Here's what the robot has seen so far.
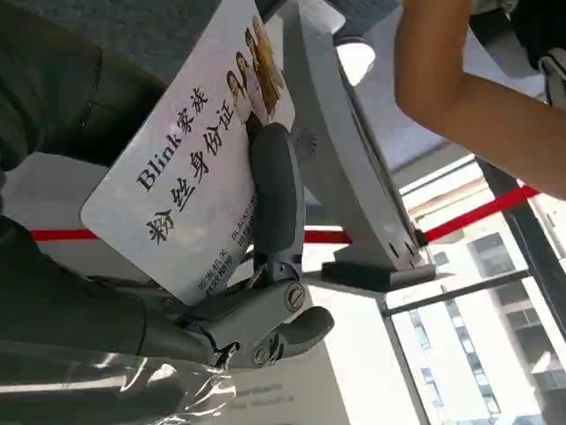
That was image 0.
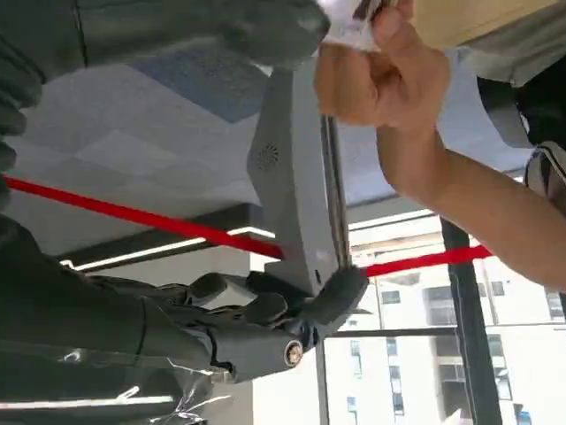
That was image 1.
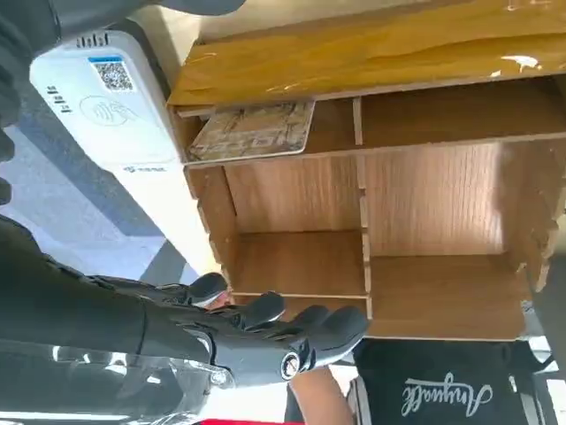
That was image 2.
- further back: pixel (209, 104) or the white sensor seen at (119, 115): the white sensor seen at (119, 115)
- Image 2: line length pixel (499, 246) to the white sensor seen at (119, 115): 0.29 metres
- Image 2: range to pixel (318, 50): 0.21 metres
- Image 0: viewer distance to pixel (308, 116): 1.25 metres
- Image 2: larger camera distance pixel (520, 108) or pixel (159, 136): pixel (159, 136)
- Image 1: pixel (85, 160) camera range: 2.58 metres
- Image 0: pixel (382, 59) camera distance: 1.83 metres
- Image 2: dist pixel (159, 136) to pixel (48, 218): 2.30 metres
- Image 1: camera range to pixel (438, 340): 3.14 metres
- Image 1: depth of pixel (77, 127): 2.19 metres
